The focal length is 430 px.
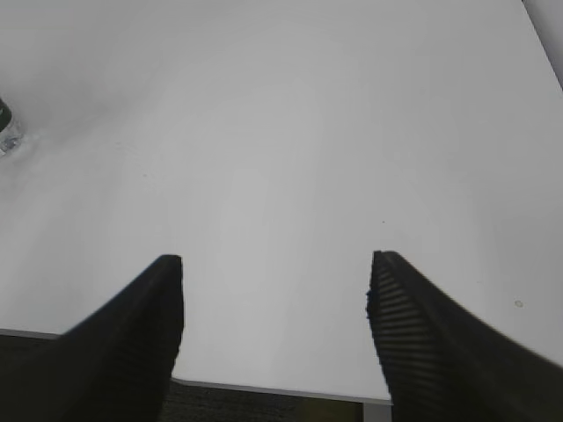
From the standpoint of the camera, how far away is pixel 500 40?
0.574 meters

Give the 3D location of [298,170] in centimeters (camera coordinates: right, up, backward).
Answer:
(1.5, 2.5, -44.1)

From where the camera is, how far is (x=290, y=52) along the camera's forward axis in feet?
1.817

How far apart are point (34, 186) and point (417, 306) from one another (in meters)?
0.431

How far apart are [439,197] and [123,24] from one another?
18.23 inches

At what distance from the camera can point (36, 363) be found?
71 millimetres

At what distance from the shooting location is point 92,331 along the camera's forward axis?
0.081 metres

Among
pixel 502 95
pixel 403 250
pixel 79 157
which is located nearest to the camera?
pixel 403 250

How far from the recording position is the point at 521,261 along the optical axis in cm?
38.4

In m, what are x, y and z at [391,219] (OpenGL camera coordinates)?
(0.101, -0.023, -0.408)

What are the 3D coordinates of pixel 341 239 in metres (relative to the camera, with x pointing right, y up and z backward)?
(0.053, -0.041, -0.394)

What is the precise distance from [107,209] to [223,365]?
0.611 ft

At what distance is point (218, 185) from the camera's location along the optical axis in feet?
1.407

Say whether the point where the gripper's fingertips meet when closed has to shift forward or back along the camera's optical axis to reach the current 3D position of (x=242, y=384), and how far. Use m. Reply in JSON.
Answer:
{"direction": "forward", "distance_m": 0.199}

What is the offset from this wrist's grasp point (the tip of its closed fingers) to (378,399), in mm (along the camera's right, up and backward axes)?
(70, -124, -196)

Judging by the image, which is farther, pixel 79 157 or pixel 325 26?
pixel 325 26

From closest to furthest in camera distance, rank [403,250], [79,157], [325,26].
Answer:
[403,250] → [79,157] → [325,26]

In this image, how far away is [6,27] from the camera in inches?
22.67

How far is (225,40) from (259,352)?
404 millimetres

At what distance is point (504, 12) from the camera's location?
61.2 cm

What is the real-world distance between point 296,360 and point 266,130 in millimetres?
246

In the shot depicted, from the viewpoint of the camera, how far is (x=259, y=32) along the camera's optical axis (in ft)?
1.897

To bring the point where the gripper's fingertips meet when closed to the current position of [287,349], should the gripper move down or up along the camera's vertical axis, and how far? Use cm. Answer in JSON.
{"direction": "down", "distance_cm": 9.4}

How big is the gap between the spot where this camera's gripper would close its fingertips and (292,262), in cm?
26.1

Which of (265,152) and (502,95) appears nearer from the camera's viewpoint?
(265,152)

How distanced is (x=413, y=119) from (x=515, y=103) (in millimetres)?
126

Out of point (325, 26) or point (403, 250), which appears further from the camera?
point (325, 26)
